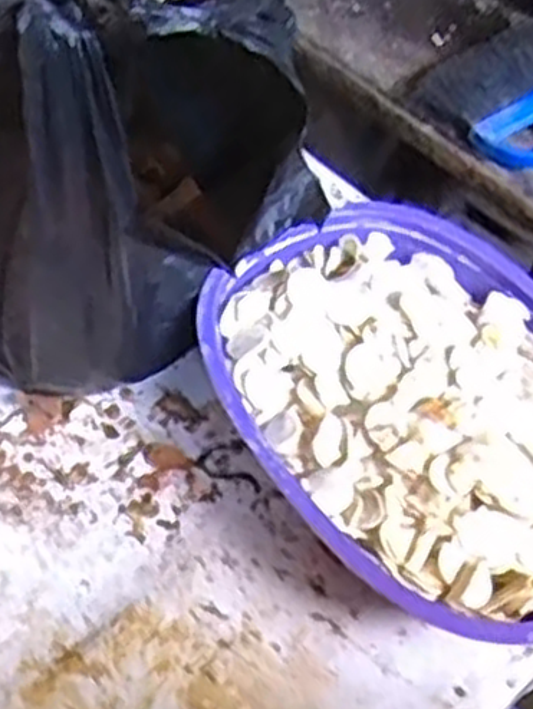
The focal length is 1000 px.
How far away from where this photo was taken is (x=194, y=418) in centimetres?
64.4

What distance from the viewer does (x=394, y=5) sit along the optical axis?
899mm

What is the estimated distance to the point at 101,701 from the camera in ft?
1.74

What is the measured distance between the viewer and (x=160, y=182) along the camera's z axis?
0.71m

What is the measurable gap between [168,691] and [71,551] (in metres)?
0.10

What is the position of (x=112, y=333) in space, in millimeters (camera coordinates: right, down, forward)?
(-85, -11, 544)

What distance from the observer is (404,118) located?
0.82 m

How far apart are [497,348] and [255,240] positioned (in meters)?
0.19

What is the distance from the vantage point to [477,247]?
2.142 ft

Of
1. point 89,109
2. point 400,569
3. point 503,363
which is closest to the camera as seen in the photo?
point 89,109

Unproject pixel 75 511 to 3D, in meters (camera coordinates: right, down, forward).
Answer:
(-0.117, 0.097, 0.601)

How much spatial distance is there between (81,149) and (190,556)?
0.862 feet

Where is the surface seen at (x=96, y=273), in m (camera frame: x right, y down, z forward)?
(-0.085, -0.041, 0.499)

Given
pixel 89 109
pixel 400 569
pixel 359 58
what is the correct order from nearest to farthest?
pixel 89 109 → pixel 400 569 → pixel 359 58

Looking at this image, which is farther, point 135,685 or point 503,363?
point 503,363

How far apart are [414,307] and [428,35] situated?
0.36 m

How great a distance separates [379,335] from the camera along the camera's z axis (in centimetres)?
61.0

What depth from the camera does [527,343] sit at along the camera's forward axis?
62.4 centimetres

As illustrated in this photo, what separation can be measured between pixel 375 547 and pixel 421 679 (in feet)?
0.28

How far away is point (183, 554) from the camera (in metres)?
0.59

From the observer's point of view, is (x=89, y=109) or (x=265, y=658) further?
(x=265, y=658)

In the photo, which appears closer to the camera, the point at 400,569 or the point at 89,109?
the point at 89,109

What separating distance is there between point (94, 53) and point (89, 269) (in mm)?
121
